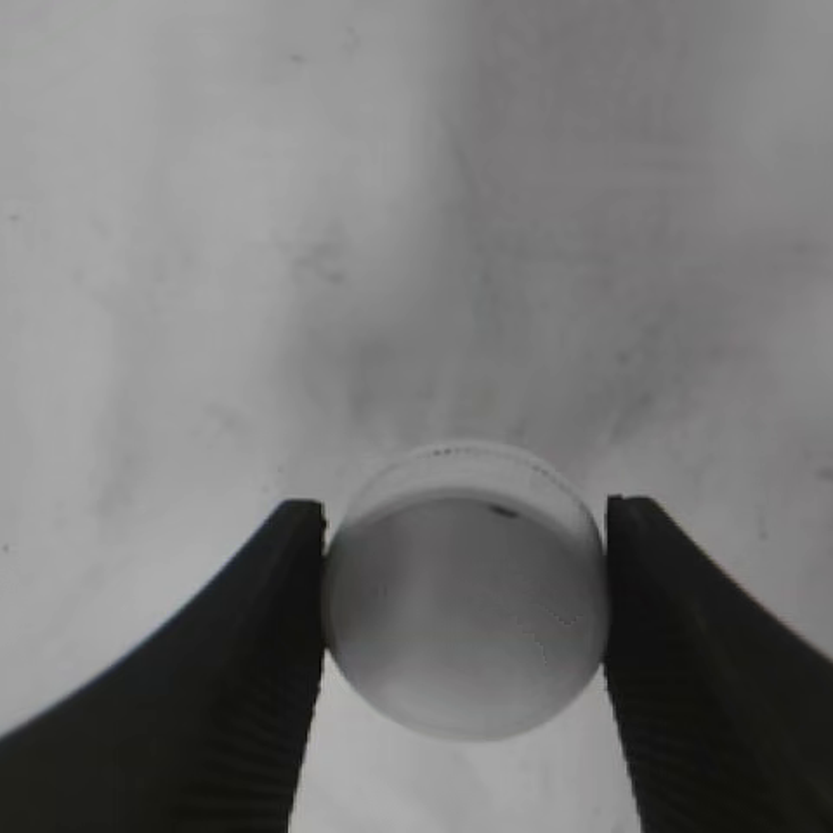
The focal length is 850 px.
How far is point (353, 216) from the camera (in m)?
0.133
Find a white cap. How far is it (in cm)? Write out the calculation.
Location: (467, 585)
Opposite edges: (465, 441), (465, 740)
Span in the image = 740 - 441 = 299 px
Physical span: about 3.9 cm
Distance from the camera = focal length * physical span / span in the image = 850 * 3.9 / 299 = 11.1 cm
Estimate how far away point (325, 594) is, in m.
0.109
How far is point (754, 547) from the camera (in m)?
0.141
